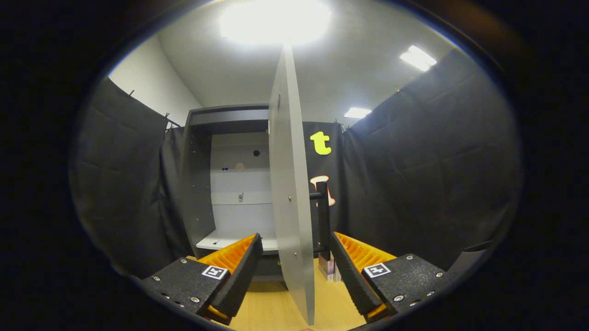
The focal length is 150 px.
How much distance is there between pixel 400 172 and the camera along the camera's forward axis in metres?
0.768

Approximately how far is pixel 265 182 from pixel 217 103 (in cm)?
244.6

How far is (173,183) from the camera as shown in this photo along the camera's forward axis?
0.906 m

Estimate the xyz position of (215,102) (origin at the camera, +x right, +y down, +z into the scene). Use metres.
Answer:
(-1.501, -1.442, 2.162)

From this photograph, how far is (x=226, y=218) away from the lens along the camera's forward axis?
69.2 centimetres

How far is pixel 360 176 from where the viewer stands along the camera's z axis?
1.147m

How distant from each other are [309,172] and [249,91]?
6.363 feet

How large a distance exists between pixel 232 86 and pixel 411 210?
272.6 centimetres

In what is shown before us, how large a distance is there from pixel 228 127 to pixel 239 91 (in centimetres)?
199.5

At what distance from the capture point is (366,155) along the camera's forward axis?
3.607 ft

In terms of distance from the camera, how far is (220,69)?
136.7cm

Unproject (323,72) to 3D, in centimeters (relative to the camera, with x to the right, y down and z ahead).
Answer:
(36.7, -164.9, 171.0)

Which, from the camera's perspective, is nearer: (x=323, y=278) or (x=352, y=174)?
(x=323, y=278)

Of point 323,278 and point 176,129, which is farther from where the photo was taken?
point 176,129

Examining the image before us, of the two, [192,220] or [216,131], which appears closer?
[192,220]

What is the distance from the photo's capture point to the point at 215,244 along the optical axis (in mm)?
459

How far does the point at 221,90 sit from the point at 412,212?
288.1 cm

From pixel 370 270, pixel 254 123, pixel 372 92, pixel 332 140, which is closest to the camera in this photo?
pixel 370 270

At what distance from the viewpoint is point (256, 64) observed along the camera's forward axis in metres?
1.438

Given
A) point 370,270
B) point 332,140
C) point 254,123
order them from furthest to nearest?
point 332,140
point 254,123
point 370,270

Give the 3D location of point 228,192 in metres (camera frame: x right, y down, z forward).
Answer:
(-0.365, 0.125, 0.723)

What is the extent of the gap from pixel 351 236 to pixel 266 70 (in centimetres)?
246.4

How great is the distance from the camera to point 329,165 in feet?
4.333
